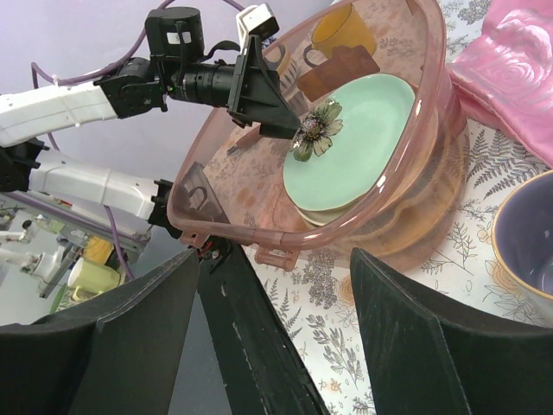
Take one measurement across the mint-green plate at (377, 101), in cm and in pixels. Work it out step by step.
Physical size ≈ 19.6 cm
Edges: (302, 208), (396, 77)
Size in the image = √((396 - 302)² + (208 - 77)²) = 161 px
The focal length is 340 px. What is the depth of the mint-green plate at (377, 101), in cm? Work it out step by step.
Distance = focal length · physical size / size in the image = 340 · 19.6 / 161 = 41.4 cm
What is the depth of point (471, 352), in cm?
5.6
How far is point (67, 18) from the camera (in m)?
0.711
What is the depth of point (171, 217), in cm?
48.3
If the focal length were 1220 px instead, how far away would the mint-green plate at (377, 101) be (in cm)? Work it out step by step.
Distance = focal length · physical size / size in the image = 1220 · 19.6 / 161 = 148.5 cm
